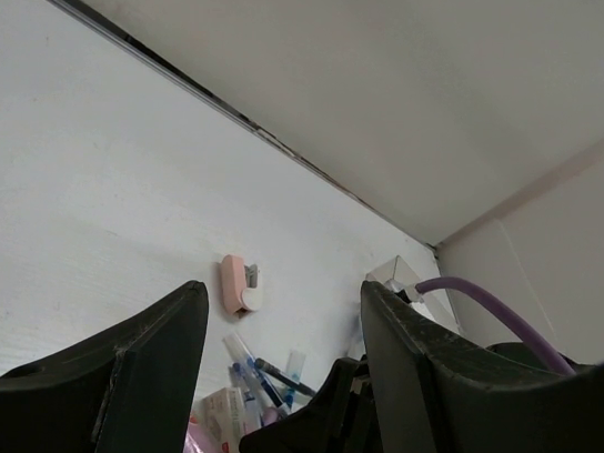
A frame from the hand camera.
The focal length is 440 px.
The depth at the spot at pixel (308, 348) is 0.497 m.
The spot at pixel (134, 295) sits 0.369 m from the camera.
From where the picture was taken, the spot at pixel (117, 301) is about 0.355 m away.
The distance from the camera to the spot at pixel (541, 110) is 0.763 m.
The spot at pixel (59, 2) is at a depth of 0.496 m.
